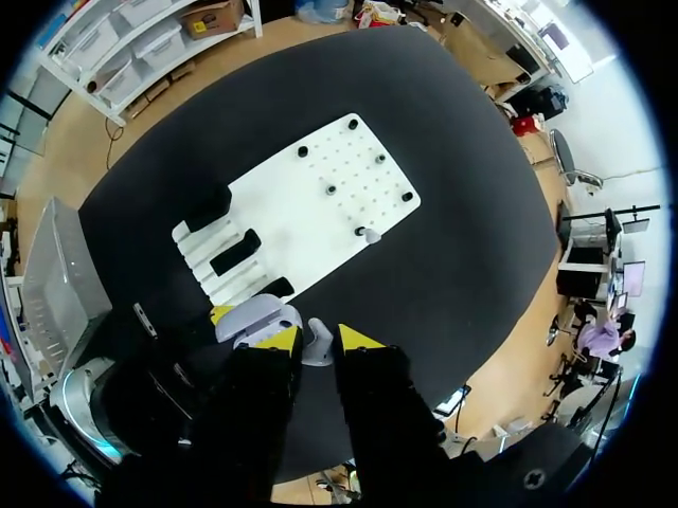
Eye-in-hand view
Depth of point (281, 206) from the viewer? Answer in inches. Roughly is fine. The camera sees point (281, 206) at a depth of 10 in.
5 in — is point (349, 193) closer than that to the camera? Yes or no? no
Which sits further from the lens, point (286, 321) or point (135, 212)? Of point (135, 212) and point (286, 321), the more distant from the viewpoint is point (135, 212).
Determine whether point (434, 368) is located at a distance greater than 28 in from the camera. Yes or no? no
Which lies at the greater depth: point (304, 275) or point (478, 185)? Looking at point (304, 275) and point (478, 185), the one further back is point (478, 185).
